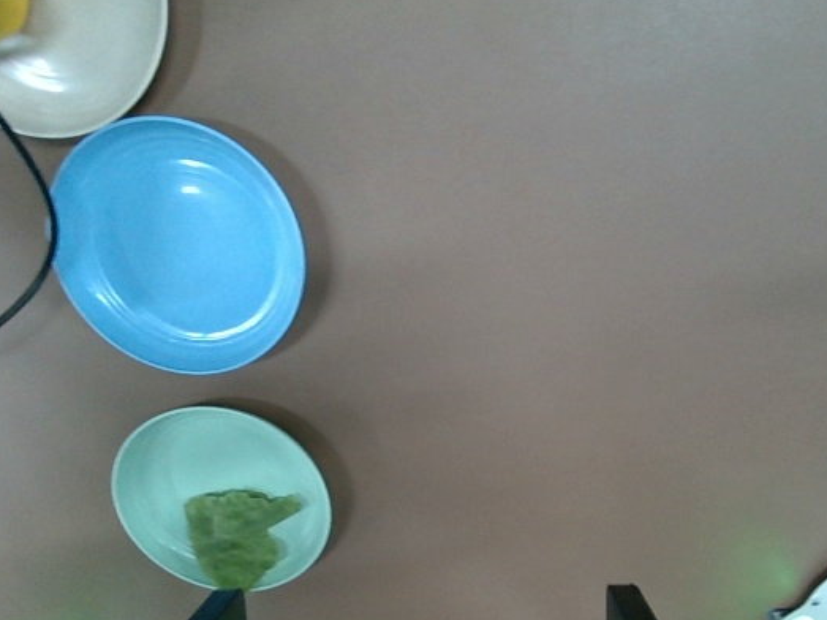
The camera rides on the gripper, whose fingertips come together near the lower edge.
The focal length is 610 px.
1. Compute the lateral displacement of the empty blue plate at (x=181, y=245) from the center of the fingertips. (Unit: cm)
21.3cm left to line up with the empty blue plate at (x=181, y=245).
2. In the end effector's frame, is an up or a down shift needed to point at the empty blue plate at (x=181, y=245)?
To aim directly at the empty blue plate at (x=181, y=245), the end effector must shift, in its own frame, up.
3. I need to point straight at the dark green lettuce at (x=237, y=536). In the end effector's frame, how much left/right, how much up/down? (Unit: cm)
To center the dark green lettuce at (x=237, y=536) on the tool axis, the gripper moves 19.3cm left and 13.2cm down.
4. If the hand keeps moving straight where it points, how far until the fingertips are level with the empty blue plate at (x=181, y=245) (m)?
Roughly 0.336m ahead of the tips.
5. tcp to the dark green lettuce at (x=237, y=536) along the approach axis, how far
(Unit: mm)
That'd be 374mm.
